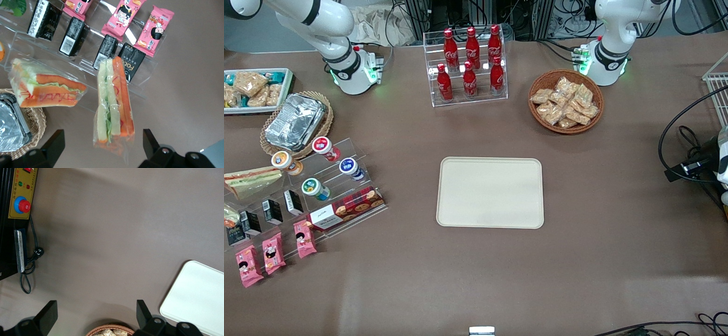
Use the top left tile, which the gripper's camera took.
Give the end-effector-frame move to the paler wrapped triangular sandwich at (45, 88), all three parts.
82 millimetres to the left, 44 millimetres up and 31 millimetres forward
